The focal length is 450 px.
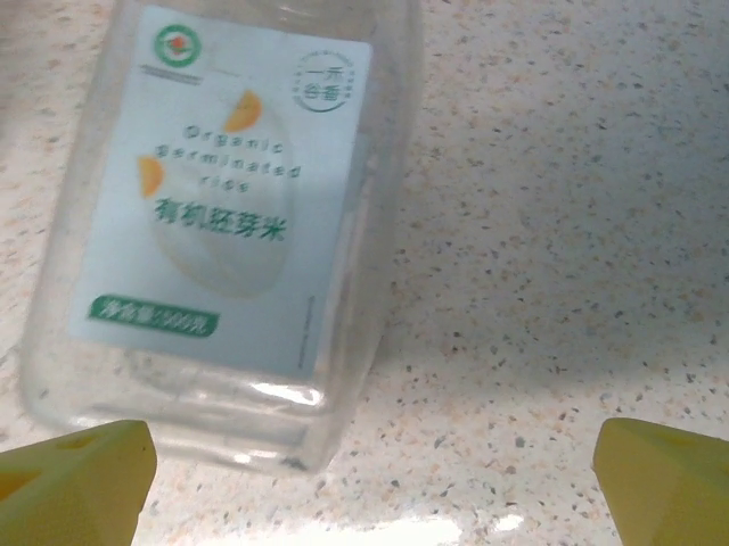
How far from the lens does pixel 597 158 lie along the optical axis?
0.17 meters

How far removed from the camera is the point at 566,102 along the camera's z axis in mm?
168

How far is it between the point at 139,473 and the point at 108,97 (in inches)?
5.56

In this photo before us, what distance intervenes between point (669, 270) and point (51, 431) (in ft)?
0.75

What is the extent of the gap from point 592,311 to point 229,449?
13.9cm

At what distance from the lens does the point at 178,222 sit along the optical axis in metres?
0.12

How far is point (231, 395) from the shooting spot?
0.16m

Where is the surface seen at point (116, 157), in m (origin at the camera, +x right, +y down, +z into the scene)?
(-0.062, -0.030, 0.110)

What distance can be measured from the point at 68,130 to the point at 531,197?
0.569ft

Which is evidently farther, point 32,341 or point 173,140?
point 32,341

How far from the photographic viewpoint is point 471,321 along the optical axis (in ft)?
0.53

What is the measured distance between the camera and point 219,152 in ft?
0.39

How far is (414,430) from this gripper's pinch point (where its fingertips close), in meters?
0.07

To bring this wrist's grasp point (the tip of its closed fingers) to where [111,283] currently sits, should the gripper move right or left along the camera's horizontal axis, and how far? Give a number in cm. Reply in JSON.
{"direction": "left", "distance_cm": 6.7}

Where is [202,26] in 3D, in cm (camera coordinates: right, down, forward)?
(-4.3, -6.6, 11.5)

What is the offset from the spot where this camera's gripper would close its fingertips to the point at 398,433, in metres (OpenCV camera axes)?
(0.010, 0.020, 0.064)

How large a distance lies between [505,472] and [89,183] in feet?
0.60

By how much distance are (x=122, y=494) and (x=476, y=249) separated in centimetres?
12.8

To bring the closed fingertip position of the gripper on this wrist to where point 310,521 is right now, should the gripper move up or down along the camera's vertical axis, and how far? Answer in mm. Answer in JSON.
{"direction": "down", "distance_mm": 50}

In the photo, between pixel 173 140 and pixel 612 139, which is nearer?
pixel 173 140

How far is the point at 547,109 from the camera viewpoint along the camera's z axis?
168 mm

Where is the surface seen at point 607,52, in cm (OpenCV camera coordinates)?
(9.3, -8.7, 17.1)

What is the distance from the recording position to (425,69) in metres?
0.17

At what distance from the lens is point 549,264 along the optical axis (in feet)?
0.54
